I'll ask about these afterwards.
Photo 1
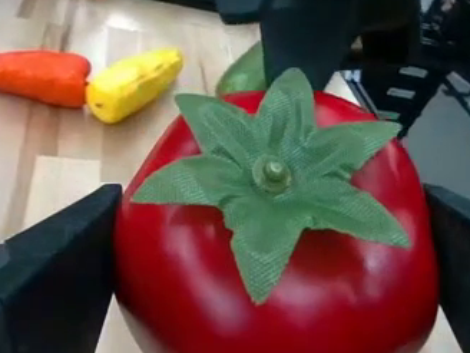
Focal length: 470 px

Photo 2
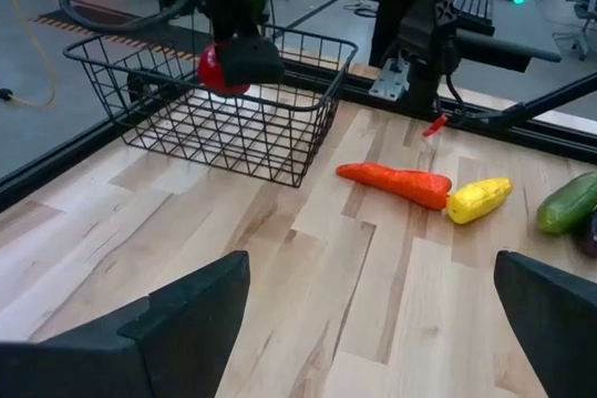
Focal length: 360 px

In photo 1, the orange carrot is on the left.
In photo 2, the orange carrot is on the right.
